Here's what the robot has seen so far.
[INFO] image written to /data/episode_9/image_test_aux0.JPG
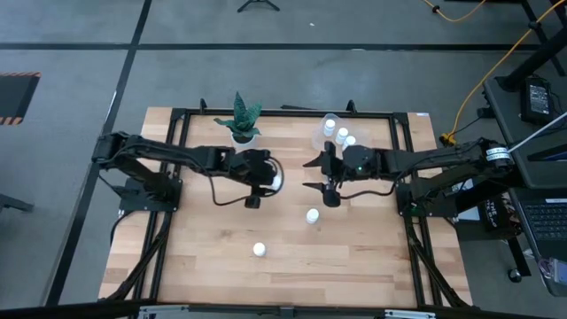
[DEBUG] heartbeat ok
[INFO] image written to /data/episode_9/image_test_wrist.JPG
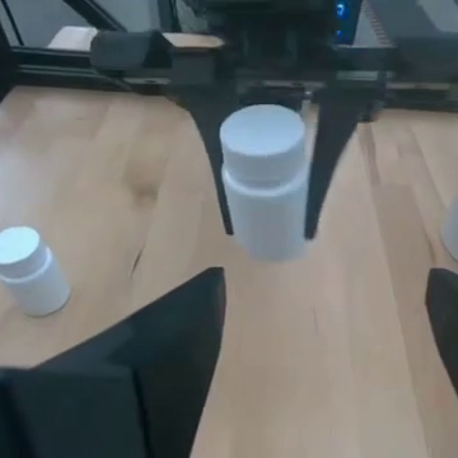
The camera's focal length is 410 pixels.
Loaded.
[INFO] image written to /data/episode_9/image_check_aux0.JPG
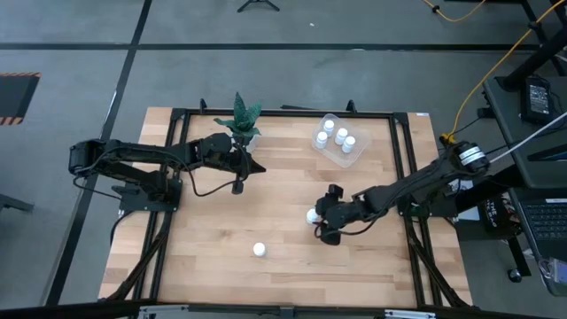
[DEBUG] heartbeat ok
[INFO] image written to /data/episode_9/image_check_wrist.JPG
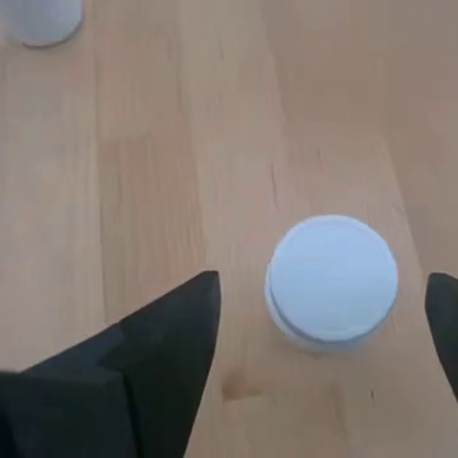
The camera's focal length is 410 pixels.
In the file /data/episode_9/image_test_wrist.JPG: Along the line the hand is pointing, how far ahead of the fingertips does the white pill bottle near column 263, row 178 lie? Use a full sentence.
The approach-axis offset between the TCP and the white pill bottle near column 263, row 178 is 74 millimetres.
